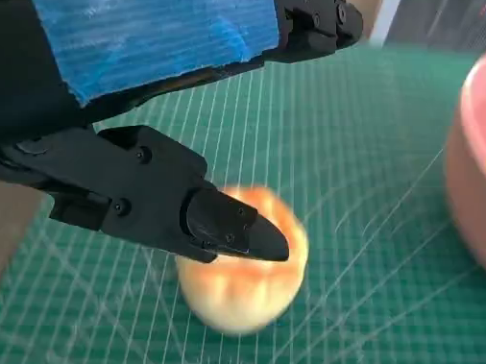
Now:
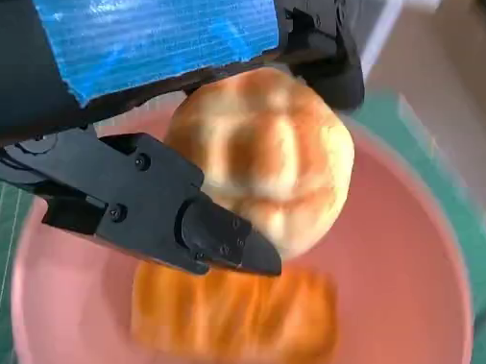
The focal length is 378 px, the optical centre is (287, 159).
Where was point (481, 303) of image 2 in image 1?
out of view
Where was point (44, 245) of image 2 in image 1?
[468, 133]
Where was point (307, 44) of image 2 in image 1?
on the gripper
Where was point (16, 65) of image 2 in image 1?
on the gripper
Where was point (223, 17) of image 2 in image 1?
moved
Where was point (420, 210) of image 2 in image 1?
out of view
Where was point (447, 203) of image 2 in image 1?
out of view
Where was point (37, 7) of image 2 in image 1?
on the gripper
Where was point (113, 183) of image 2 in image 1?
on the gripper
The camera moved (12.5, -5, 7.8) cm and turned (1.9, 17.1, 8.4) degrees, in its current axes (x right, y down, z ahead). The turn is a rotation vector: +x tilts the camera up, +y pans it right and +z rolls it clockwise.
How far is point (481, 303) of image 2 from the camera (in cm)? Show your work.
Match in image 1: out of view, so can't triangulate
Depth ≈ 28.9 cm
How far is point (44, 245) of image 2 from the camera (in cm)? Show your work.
Match in image 1: (468, 133)
Lens distortion: small
Corrected for the turn = (468, 133) rotated by (-1.9, -17.1, -8.4) degrees = (339, 131)
Shift in x = 339 − 44 = 295 px
Pixels from centre = 339 − 287 = 52 px
Depth = (focal length × move right − pixels from centre × move ahead) / shift = (378 × 12.5 − 52 × 7.8) / 295 = (4725 − 405.6) / 295 = 4319.4 / 295 = 14.6 cm
